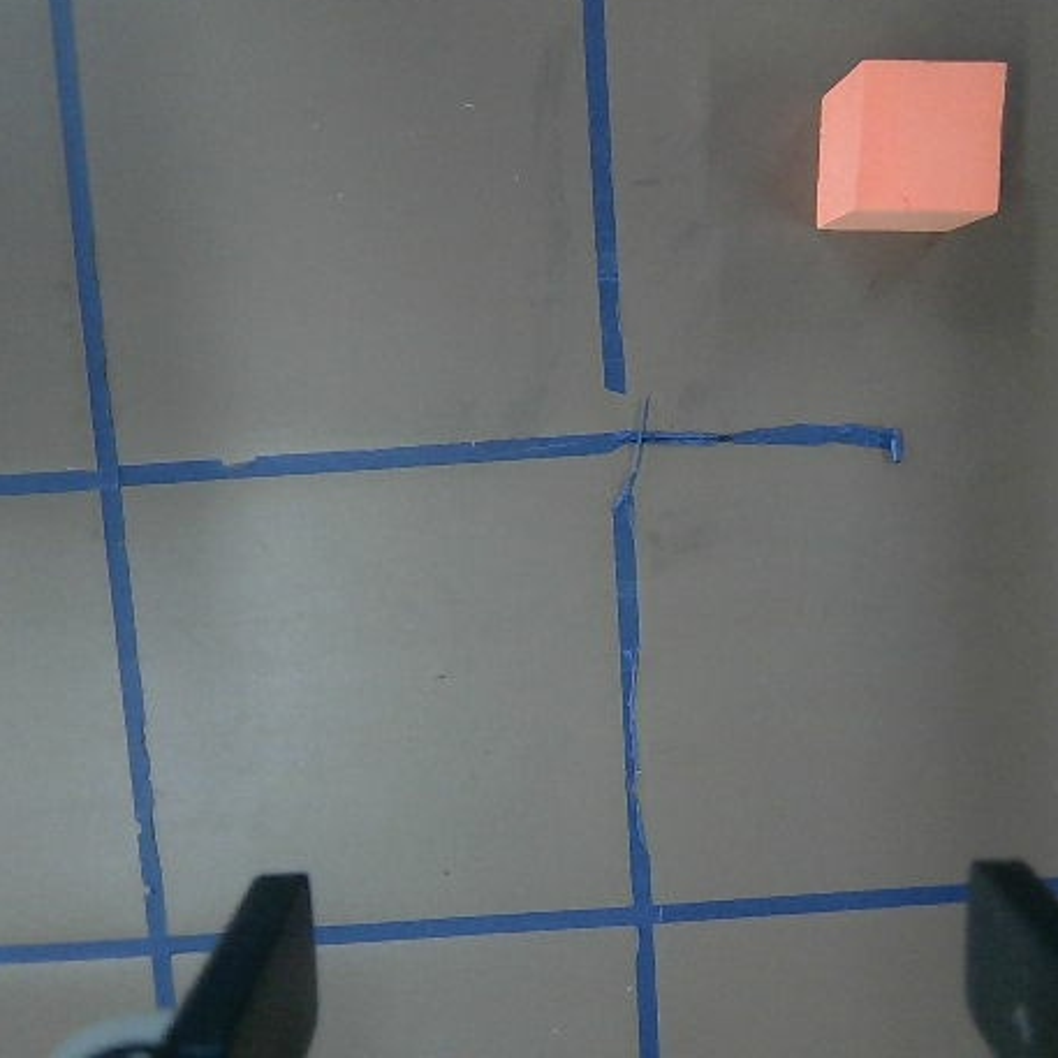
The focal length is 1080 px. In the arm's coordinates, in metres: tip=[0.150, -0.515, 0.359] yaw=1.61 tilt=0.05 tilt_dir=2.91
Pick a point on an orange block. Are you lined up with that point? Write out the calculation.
Orange block: pixel (915, 144)
Where the gripper would land: (574, 587)
Gap right in the image ≈ 0.141 m
Gap up in the image ≈ 0.187 m
Image right, in the arm's axes = (cos(yaw), sin(yaw)) = (cos(1.61), sin(1.61)) = (-0.039, 0.999)
Image up, in the arm's axes = (-sin(yaw), cos(yaw)) = (-0.999, -0.039)
Move = gap right × image right + gap up × image up = 0.141 × (-0.039, 0.999) + 0.187 × (-0.999, -0.039) = (-0.192, 0.134) m
New position = tip + move = (0.150, -0.515) + (-0.192, 0.134) = (-0.042, -0.381) m
Distance to move = √((-0.192)² + 0.134²) = 0.234 m
Lined up (within 0.02 m)? 0.234 ≥ 0.02, so no
